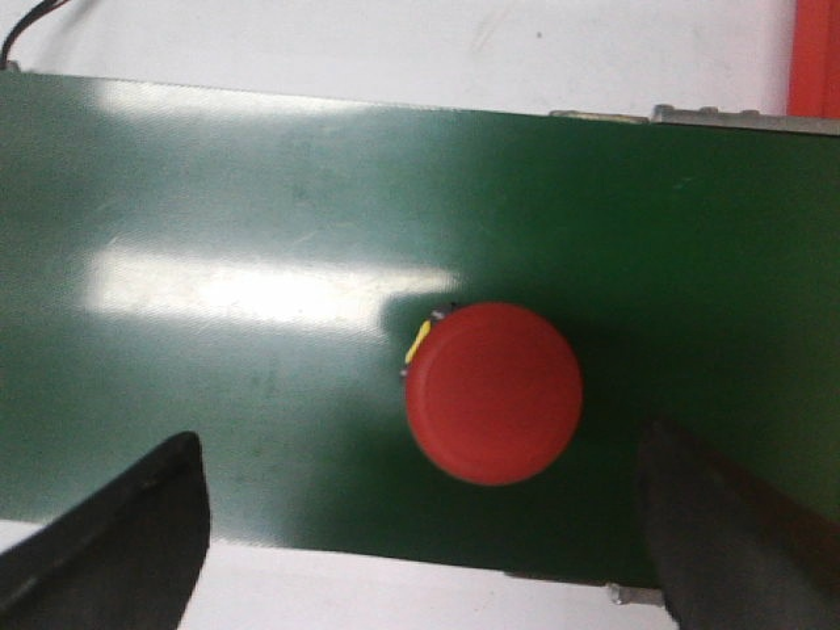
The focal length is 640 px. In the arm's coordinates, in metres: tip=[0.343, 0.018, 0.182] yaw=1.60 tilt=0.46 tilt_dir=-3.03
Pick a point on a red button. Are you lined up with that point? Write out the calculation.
Red button: pixel (494, 387)
Going straight down, the gripper lands at: (436, 456)
Error right in the image ≈ 0.012 m
Error up in the image ≈ 0.015 m
Image right, in the arm's axes = (cos(yaw), sin(yaw)) = (cos(1.60), sin(1.60)) = (-0.029, 1.000)
Image up, in the arm's axes = (-sin(yaw), cos(yaw)) = (-1.000, -0.029)
Move = error right · image right + error up · image up = 0.012 · (-0.029, 1.000) + 0.015 · (-1.000, -0.029) = (-0.015, 0.012) m
New position = tip + move = (0.343, 0.018) + (-0.015, 0.012) = (0.328, 0.030) m
Distance to move = √((-0.015)² + 0.012²) = 0.019 m
Lined up (within 0.02 m)? 0.019 < 0.02, so yes
